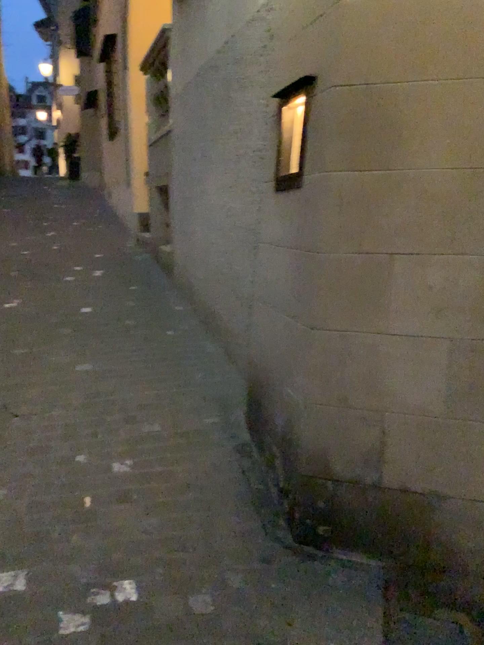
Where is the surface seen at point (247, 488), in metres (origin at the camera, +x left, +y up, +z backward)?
(-0.03, -0.81, -2.50)

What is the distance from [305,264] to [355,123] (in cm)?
55

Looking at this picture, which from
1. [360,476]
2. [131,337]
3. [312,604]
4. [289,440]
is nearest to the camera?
[312,604]

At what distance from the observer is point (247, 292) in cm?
317

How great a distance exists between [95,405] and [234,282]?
1142 millimetres

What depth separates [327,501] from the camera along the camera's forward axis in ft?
7.12

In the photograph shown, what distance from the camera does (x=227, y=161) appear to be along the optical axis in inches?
137

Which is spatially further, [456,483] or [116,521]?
[116,521]

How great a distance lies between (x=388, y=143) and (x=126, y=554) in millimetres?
1818

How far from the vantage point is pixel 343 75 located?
2012 mm

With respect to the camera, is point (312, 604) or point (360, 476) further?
point (360, 476)

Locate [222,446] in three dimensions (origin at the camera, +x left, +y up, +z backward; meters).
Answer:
(0.10, -0.68, -2.81)

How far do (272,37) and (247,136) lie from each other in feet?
1.79

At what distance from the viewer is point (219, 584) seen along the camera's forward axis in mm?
1942

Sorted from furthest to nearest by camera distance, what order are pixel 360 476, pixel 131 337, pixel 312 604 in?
pixel 131 337 → pixel 360 476 → pixel 312 604

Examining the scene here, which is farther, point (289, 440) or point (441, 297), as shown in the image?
point (289, 440)

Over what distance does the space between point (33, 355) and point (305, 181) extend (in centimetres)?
255

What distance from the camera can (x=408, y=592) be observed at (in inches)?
82.8

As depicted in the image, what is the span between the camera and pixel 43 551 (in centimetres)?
202

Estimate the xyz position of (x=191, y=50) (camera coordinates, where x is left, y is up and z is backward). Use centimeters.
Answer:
(40, 213, -432)

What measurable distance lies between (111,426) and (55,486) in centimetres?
56

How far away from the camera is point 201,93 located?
13.1 ft

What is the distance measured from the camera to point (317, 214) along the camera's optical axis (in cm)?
207
